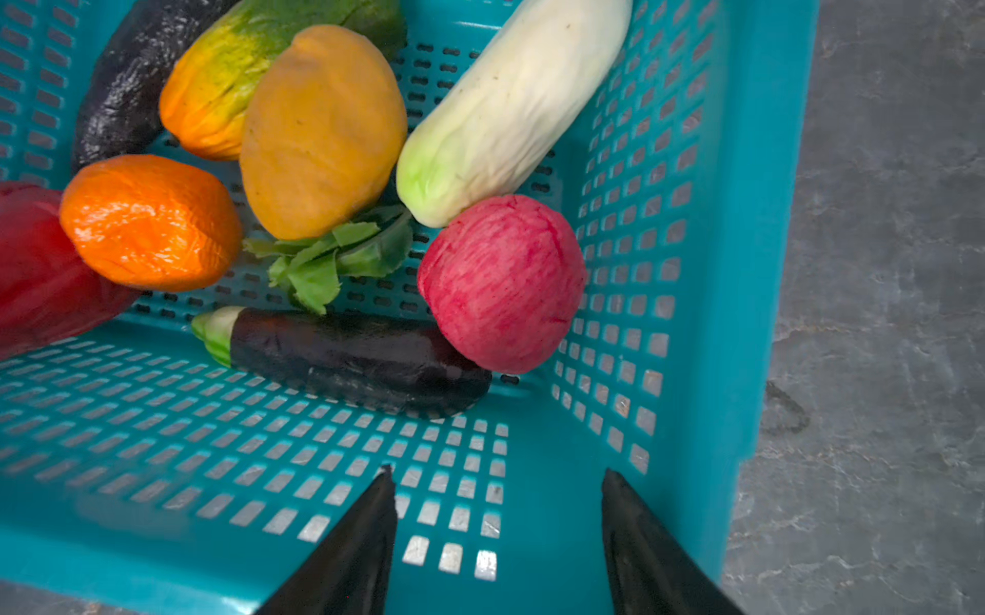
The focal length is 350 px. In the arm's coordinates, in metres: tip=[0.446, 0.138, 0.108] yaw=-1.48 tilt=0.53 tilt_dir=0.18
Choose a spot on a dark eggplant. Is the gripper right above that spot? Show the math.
Dark eggplant: at (385, 364)
Where the gripper would land: (500, 426)
Error right in the picture ≈ -0.051 m
Error up in the picture ≈ 0.027 m
Picture right, in the arm's axes = (cos(yaw), sin(yaw)) = (cos(-1.48), sin(-1.48)) = (0.091, -0.996)
Picture up, in the arm's axes = (-sin(yaw), cos(yaw)) = (0.996, 0.091)
Move = error right × picture right + error up × picture up = -0.051 × (0.091, -0.996) + 0.027 × (0.996, 0.091) = (0.022, 0.053) m
New position = tip + move = (0.446, 0.138) + (0.022, 0.053) = (0.468, 0.191) m
Distance to move = √(0.022² + 0.053²) = 0.057 m
Lined up (within 0.02 m)? 0.057 ≥ 0.02, so no
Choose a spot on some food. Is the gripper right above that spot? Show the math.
Food: at (152, 227)
Where the gripper would land: (500, 426)
Error right in the picture ≈ -0.144 m
Error up in the picture ≈ 0.080 m
Picture right, in the arm's axes = (cos(yaw), sin(yaw)) = (cos(-1.48), sin(-1.48)) = (0.091, -0.996)
Picture up, in the arm's axes = (-sin(yaw), cos(yaw)) = (0.996, 0.091)
Move = error right × picture right + error up × picture up = -0.144 × (0.091, -0.996) + 0.080 × (0.996, 0.091) = (0.067, 0.151) m
New position = tip + move = (0.446, 0.138) + (0.067, 0.151) = (0.513, 0.289) m
Distance to move = √(0.067² + 0.151²) = 0.165 m
Lined up (within 0.02 m)? 0.165 ≥ 0.02, so no
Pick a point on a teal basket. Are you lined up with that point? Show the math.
Teal basket: at (179, 472)
Where the gripper would land: (500, 426)
Error right in the picture ≈ -0.100 m
Error up in the picture ≈ 0.000 m
Picture right, in the arm's axes = (cos(yaw), sin(yaw)) = (cos(-1.48), sin(-1.48)) = (0.091, -0.996)
Picture up, in the arm's axes = (-sin(yaw), cos(yaw)) = (0.996, 0.091)
Move = error right × picture right + error up × picture up = -0.100 × (0.091, -0.996) + 0.000 × (0.996, 0.091) = (-0.009, 0.100) m
New position = tip + move = (0.446, 0.138) + (-0.009, 0.100) = (0.437, 0.238) m
Distance to move = √((-0.009)² + 0.100²) = 0.100 m
Lined up (within 0.02 m)? 0.100 ≥ 0.02, so no
